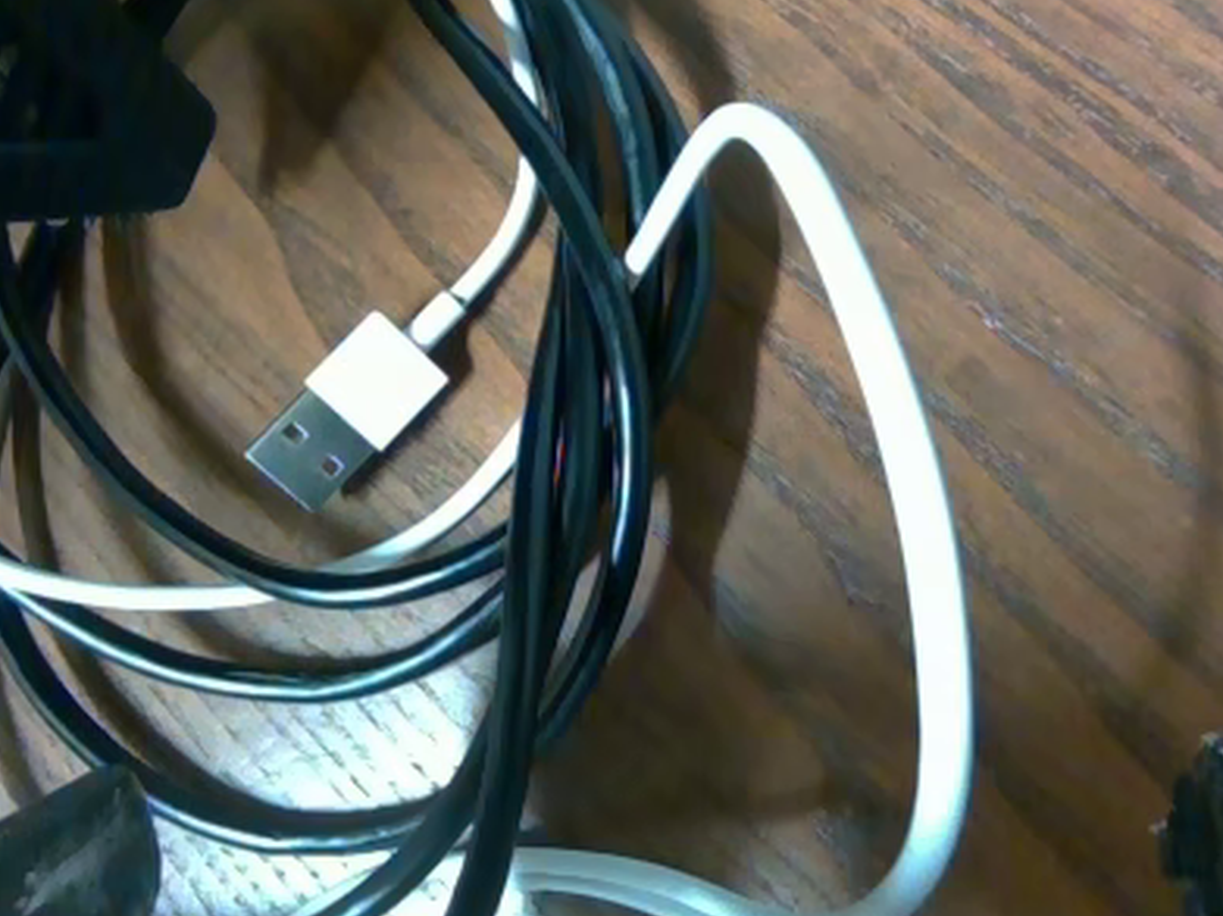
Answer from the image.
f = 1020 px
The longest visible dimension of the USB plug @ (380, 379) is 2.7 cm.
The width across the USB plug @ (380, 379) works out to 1.5 cm.
